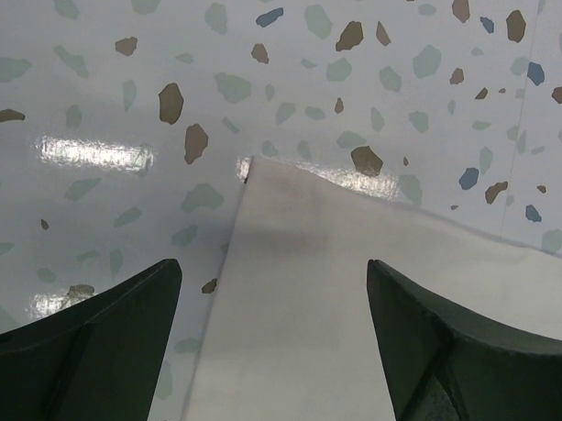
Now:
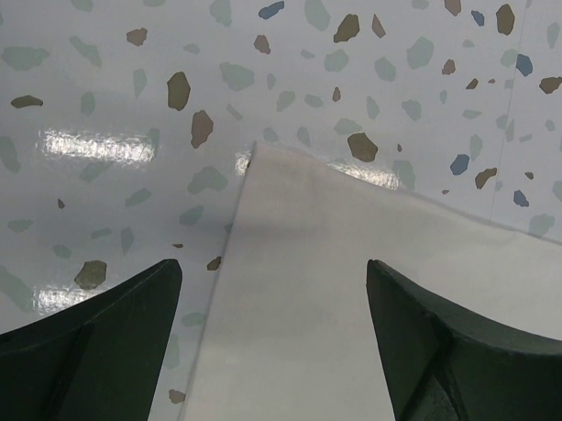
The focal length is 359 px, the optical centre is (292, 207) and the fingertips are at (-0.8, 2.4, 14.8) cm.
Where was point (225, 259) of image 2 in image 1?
[221, 280]
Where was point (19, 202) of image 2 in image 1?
out of view
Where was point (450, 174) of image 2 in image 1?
[459, 189]
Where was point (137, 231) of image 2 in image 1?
[126, 253]
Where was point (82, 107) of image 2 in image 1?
[68, 122]
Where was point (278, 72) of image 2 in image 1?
[277, 83]
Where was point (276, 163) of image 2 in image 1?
[276, 179]
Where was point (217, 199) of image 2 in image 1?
[212, 218]
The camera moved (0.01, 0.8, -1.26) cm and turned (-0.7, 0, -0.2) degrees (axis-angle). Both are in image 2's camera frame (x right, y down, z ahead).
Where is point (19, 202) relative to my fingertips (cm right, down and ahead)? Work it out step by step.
Same point in image 1: out of view, so can't triangulate
Depth by eye: about 18.5 cm
Right of the camera: about -14.3 cm
Down from the camera: about -0.3 cm
From the fingertips = (right, down, depth) - fingertips = (-14.3, -0.3, 18.5) - (-0.8, 2.4, 14.8) = (-13.5, -2.7, 3.7) cm
Between the fingers? no
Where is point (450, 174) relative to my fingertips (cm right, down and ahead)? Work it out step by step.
Same point in image 1: (459, 189)
Lens distortion: small
Without the rotation = (459, 189) rotated by (0.7, 0, 0.2) degrees = (459, 185)
Disparity in y = 185 - 174 = 11 px
Pixels from centre = 185 - 207 = -22 px
Depth = (focal length * move down - pixels from centre * move ahead) / disparity = (359 * 0.8 - (-22) * (-1.26)) / 11 = (287.2 - 27.72) / 11 = 259.48 / 11 = 23.6 cm
Right of the camera: about 10.5 cm
Down from the camera: about -2.2 cm
From the fingertips = (right, down, depth) - fingertips = (10.5, -2.2, 23.6) - (-0.8, 2.4, 14.8) = (11.3, -4.6, 8.8) cm
Between the fingers? no
